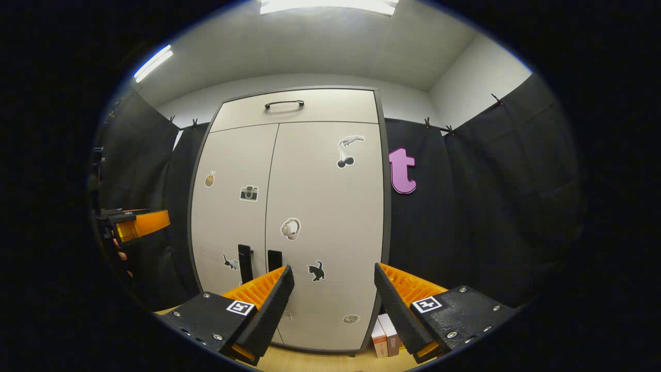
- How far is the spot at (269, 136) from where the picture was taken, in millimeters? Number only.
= 380
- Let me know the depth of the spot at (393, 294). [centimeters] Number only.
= 8.7
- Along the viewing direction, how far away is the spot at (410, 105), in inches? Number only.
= 63.9
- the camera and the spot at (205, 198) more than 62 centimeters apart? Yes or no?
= No.
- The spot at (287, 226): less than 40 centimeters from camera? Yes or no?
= Yes.
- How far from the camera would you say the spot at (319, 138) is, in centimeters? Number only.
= 37.5
